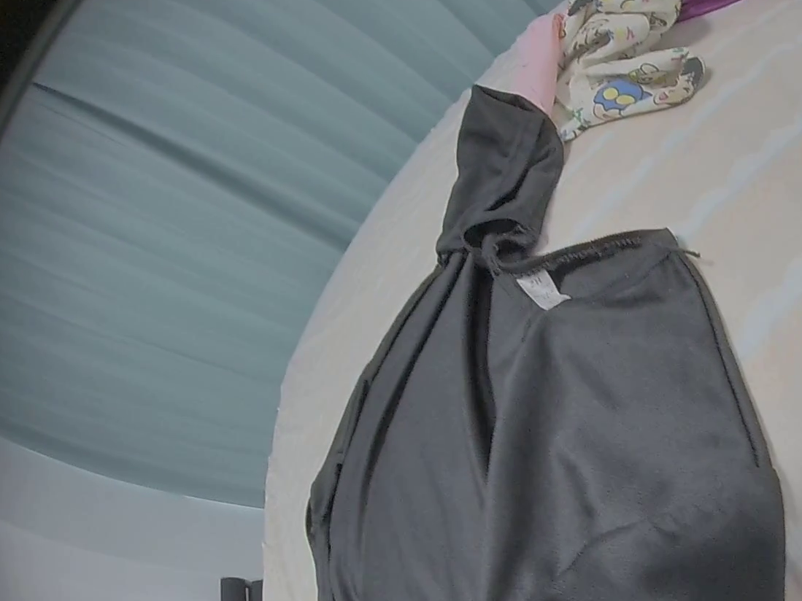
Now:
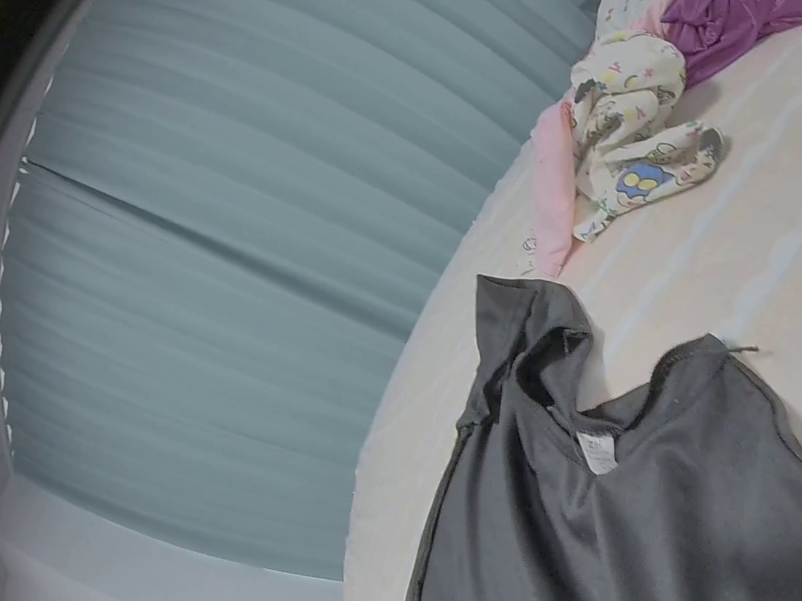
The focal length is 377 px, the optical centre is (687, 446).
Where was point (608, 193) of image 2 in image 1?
[585, 104]
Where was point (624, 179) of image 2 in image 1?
[603, 92]
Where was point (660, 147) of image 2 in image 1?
[643, 67]
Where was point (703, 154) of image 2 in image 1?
[683, 79]
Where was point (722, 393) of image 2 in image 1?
[663, 280]
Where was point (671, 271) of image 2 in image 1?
[635, 178]
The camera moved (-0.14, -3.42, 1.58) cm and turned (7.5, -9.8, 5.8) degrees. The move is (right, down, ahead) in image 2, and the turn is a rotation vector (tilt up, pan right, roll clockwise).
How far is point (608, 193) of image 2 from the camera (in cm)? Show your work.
In image 1: (585, 104)
Lens distortion: too large to triangulate
Depth ≈ 27.5 cm
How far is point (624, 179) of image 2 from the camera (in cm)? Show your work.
In image 1: (603, 92)
Lens distortion: too large to triangulate
Depth ≈ 26.1 cm
